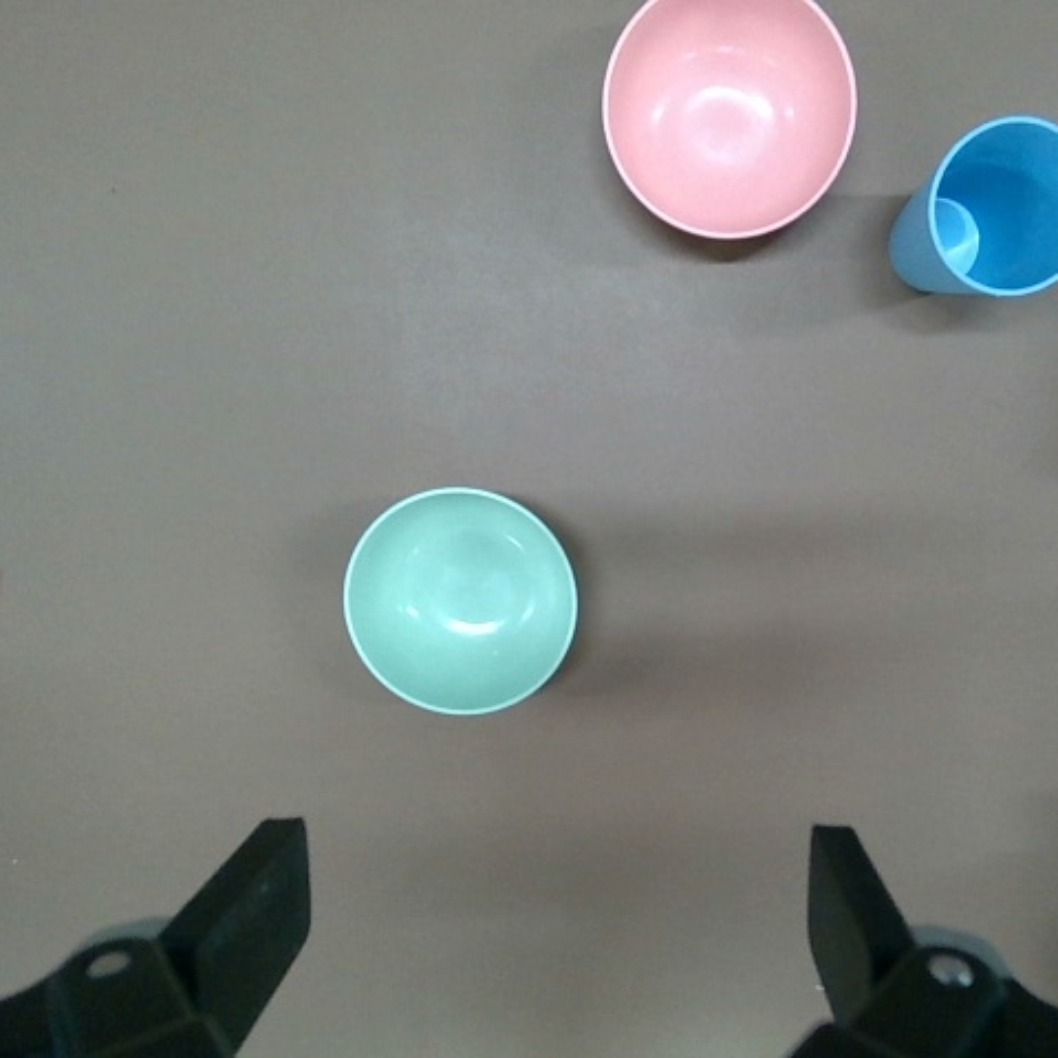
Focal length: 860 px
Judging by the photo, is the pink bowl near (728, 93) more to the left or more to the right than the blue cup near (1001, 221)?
left
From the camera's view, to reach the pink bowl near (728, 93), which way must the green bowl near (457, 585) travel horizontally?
right
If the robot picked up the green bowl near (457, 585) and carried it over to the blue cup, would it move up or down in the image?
up
